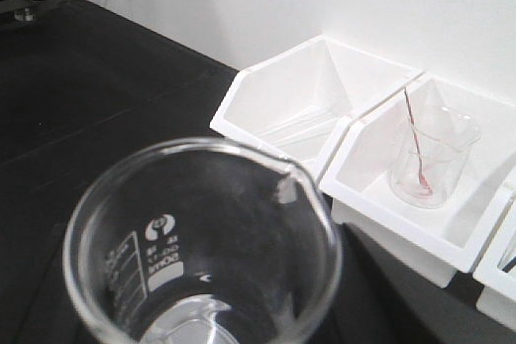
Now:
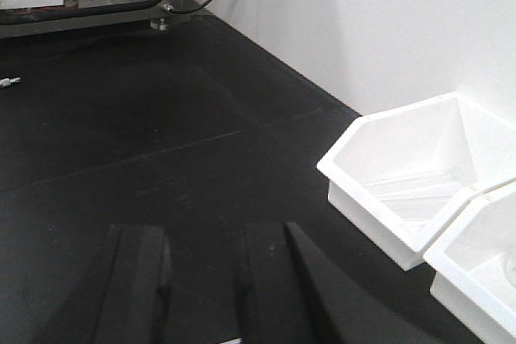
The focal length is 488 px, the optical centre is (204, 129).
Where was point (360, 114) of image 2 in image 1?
[240, 70]
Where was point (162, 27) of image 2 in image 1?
[29, 17]
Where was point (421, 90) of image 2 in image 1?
[292, 39]
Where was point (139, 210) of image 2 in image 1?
[36, 208]
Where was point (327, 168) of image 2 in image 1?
[220, 125]
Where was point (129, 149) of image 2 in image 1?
[14, 148]
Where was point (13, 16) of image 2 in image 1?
out of view
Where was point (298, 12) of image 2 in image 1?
out of view
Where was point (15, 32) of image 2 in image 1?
out of view
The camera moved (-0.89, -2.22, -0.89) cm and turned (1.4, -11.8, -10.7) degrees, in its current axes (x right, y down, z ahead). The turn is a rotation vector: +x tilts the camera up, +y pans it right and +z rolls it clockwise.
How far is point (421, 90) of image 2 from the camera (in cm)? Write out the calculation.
In image 1: (292, 39)
Lens distortion: small
With the camera's turn undone = (292, 39) rotated by (-1.4, 11.8, 10.7) degrees = (416, 75)
Parallax in y = 75 − 90 = -15 px
Pixels from centre = 75 − 129 = -54 px
Depth = (focal length × move down − pixels from centre × move ahead) ÷ parallax = (488 × (-2.22) − (-54) × (-0.89)) ÷ (-15) = (-1083.36 − 48.06) ÷ (-15) = -1131.42 ÷ (-15) = 75.4 cm
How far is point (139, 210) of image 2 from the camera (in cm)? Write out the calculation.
In image 1: (36, 208)
Lens distortion: small
With the camera's turn undone = (36, 208) rotated by (-1.4, 11.8, 10.7) degrees = (129, 194)
Parallax in y = 194 − 210 = -16 px
Pixels from centre = 194 − 129 = 65 px
Depth = (focal length × move down − pixels from centre × move ahead) ÷ parallax = (488 × (-2.22) − 65 × (-0.89)) ÷ (-16) = (-1083.36 − (-57.85)) ÷ (-16) = -1025.51 ÷ (-16) = 64.1 cm
